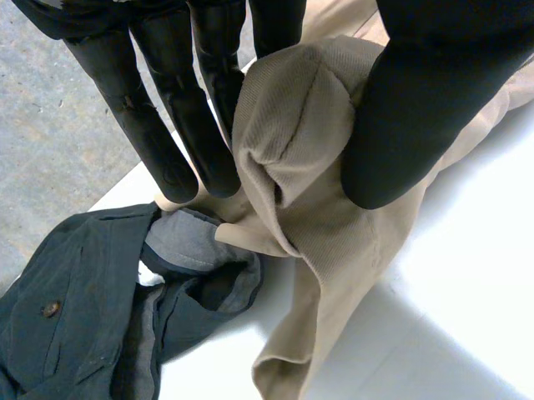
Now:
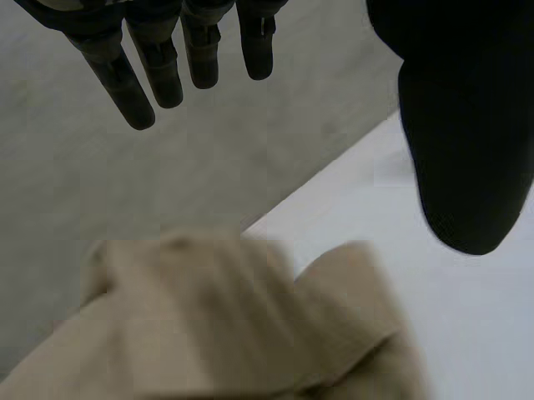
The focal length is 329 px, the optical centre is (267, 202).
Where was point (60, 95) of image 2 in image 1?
out of view
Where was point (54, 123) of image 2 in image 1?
out of view
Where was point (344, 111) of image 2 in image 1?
out of view
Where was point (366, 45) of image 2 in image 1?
out of view
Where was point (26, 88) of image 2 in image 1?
out of view
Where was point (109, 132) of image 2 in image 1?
out of view
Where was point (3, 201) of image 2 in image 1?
out of view
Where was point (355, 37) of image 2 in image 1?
out of view
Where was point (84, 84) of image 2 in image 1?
out of view
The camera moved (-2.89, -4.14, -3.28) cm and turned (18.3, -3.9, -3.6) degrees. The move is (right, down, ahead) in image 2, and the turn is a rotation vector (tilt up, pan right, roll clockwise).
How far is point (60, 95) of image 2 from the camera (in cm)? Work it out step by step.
Same point in image 1: out of view, so can't triangulate
Estimated depth ≈ 52.6 cm
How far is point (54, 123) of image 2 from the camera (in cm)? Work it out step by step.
Same point in image 1: out of view, so can't triangulate
Estimated depth ≈ 52.8 cm
